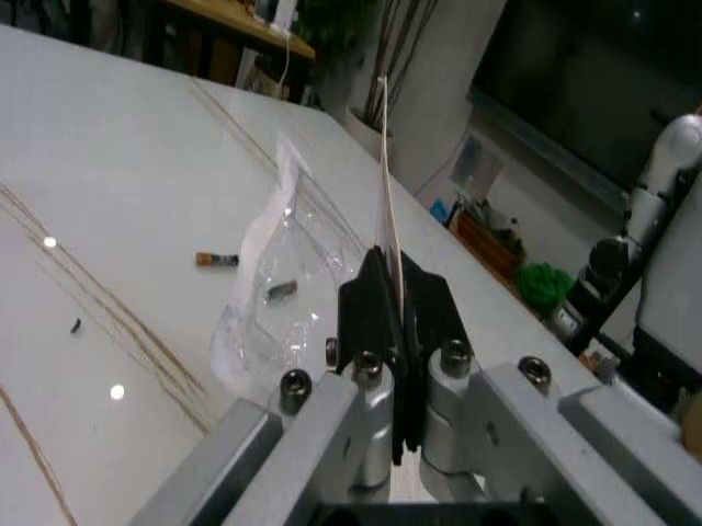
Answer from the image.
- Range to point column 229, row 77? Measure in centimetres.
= 284.5
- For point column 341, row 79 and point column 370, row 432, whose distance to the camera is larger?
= point column 341, row 79
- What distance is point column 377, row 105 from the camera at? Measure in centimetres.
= 243.5
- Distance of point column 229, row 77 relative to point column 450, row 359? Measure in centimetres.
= 314.1
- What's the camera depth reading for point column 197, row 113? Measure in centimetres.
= 58.0
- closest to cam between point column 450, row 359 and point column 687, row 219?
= point column 450, row 359
